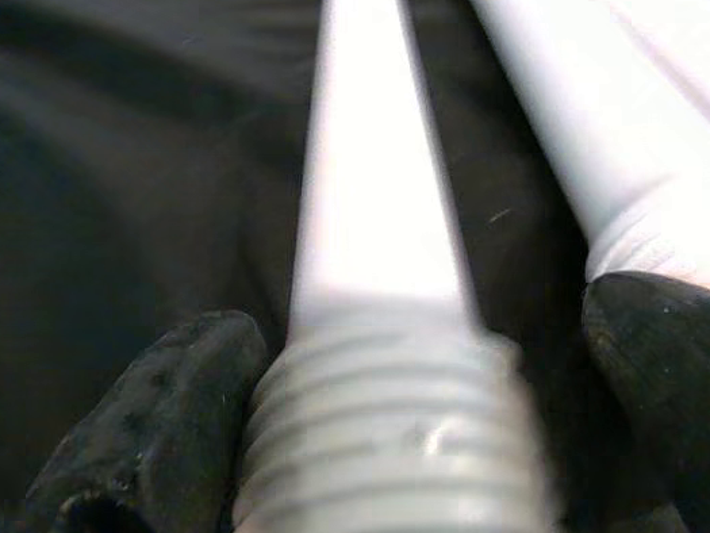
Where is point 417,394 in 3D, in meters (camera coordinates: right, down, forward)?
(0.009, 0.018, 0.078)

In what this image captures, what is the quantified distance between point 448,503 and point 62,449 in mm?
46

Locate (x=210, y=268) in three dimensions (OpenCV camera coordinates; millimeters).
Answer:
(-37, 1, 140)

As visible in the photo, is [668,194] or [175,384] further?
[668,194]

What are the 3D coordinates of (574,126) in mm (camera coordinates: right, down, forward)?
(55, -35, 136)

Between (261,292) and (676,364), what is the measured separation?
0.281ft

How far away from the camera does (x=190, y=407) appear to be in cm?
7.1

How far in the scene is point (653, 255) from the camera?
0.10 metres

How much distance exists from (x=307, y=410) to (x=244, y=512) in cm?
1.6

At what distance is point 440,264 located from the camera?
111 mm

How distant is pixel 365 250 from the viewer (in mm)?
111

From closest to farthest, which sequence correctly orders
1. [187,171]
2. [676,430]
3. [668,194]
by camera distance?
1. [676,430]
2. [668,194]
3. [187,171]

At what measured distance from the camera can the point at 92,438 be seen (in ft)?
0.21

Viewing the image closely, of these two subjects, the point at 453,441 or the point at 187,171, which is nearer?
the point at 453,441

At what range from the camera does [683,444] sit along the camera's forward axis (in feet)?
0.22

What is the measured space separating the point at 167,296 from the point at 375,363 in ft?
0.23

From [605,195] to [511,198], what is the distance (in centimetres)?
2.7

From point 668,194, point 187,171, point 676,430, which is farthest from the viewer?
point 187,171

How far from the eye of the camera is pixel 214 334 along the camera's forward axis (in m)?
0.08

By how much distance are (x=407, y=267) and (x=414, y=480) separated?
0.153 ft

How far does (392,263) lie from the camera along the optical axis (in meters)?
0.11

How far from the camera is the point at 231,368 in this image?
84mm
